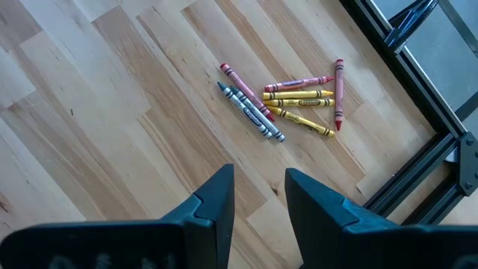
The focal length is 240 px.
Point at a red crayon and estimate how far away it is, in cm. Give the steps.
Pixel: (226, 68)
Edges: (222, 64), (274, 121)
Apparent size = √((274 - 222)² + (121 - 64)²) = 77 px
Real size ≈ 9.1 cm
Depth = focal length × real size / apparent size = 240 × 9.1 / 77 = 28.4 cm
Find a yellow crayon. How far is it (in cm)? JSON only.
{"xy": [326, 131], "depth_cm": 30.2}
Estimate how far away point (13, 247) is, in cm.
3.6
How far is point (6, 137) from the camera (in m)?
0.250
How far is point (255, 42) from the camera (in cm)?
30.2
